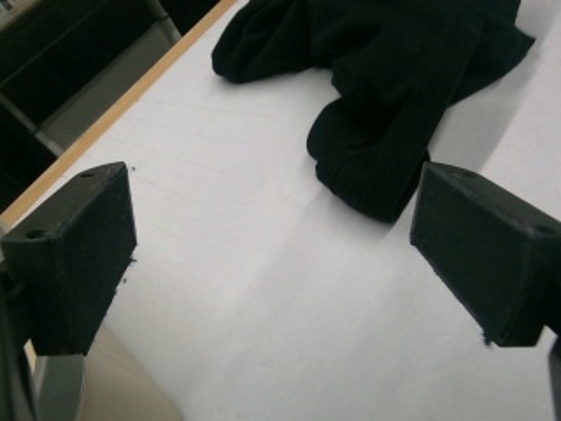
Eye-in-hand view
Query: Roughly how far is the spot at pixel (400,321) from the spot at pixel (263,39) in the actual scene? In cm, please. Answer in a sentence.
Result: The estimated distance from the spot at pixel (263,39) to the spot at pixel (400,321) is 24.9 cm.
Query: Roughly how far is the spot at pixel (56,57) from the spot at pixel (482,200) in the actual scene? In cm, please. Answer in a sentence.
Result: The estimated distance from the spot at pixel (482,200) to the spot at pixel (56,57) is 174.4 cm.
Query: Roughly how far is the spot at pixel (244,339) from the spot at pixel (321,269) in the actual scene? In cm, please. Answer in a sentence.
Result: The estimated distance from the spot at pixel (321,269) to the spot at pixel (244,339) is 5.3 cm.
